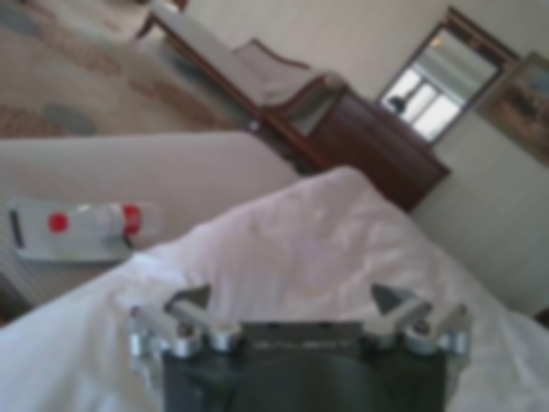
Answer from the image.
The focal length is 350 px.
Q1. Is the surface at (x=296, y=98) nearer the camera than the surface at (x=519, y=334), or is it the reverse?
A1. The surface at (x=519, y=334).

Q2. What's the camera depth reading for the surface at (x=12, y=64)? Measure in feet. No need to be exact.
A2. Around 6 feet.

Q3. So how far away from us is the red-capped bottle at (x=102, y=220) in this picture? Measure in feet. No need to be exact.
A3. Around 2 feet.

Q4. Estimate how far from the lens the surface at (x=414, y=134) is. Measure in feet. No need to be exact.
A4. Around 11 feet.

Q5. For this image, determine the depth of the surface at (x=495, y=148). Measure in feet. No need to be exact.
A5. Around 10 feet.

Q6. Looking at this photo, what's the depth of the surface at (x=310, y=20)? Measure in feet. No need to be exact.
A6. Around 11 feet.

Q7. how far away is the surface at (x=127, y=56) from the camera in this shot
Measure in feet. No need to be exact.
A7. Around 9 feet.

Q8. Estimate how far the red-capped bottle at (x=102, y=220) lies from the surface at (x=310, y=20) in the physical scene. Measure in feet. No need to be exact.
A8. Around 11 feet.

